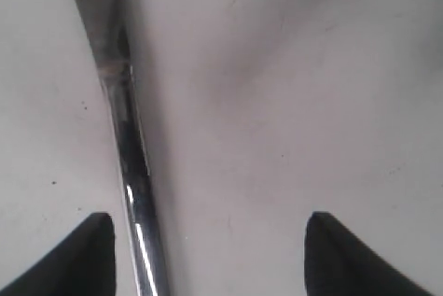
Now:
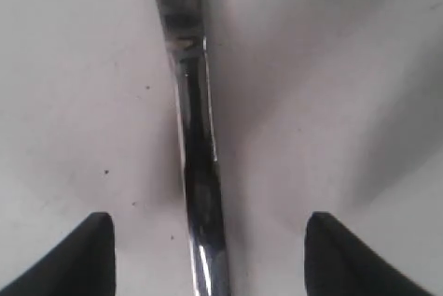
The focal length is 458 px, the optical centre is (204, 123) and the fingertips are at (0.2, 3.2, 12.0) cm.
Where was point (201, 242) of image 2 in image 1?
[140, 240]
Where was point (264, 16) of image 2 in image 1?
[183, 43]
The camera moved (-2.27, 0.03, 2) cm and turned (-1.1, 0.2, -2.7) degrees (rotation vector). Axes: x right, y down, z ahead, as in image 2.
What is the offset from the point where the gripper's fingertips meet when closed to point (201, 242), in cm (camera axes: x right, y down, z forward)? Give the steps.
Match in image 1: (140, 240)
Lens distortion: small
With the camera's turn undone = (140, 240) rotated by (1.1, -0.2, 2.7) degrees = (133, 228)
Parallax in x = 133 - 201 = -68 px
Pixels from centre = 133 - 204 = -71 px
Depth = (focal length × move right - pixels from centre × move ahead) / parallax = (458 × (-2.27) - (-71) × 2) / (-68) = (-1039.66 - (-142)) / (-68) = -897.66 / (-68) = 13.2 cm
Right of the camera = (x - centre x) × depth / focal length = (201 - 204) × 13.2 / 458 = -0.1 cm
Down from the camera = (y - centre y) × depth / focal length = (242 - 123) × 13.2 / 458 = 3.4 cm
From the fingertips = (right, down, depth) - fingertips = (-0.1, 3.4, 13.2) - (0.2, 3.2, 12.0) = (-0.3, 0.2, 1.2) cm
Between the fingers? maybe
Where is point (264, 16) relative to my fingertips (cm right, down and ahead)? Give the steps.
Match in image 1: (183, 43)
Lens distortion: small
With the camera's turn undone = (183, 43) rotated by (1.1, -0.2, 2.7) degrees = (185, 33)
Parallax in x = 185 - 264 = -79 px
Pixels from centre = 185 - 204 = -19 px
Depth = (focal length × move right - pixels from centre × move ahead) / parallax = (458 × (-2.27) - (-19) × 2) / (-79) = (-1039.66 - (-38)) / (-79) = -1001.66 / (-79) = 12.7 cm
Right of the camera = (x - centre x) × depth / focal length = (264 - 204) × 12.7 / 458 = 1.7 cm
Down from the camera = (y - centre y) × depth / focal length = (16 - 123) × 12.7 / 458 = -3.0 cm
From the fingertips = (right, down, depth) - fingertips = (1.7, -3.0, 12.7) - (0.2, 3.2, 12.0) = (1.5, -6.2, 0.7) cm
Between the fingers? no
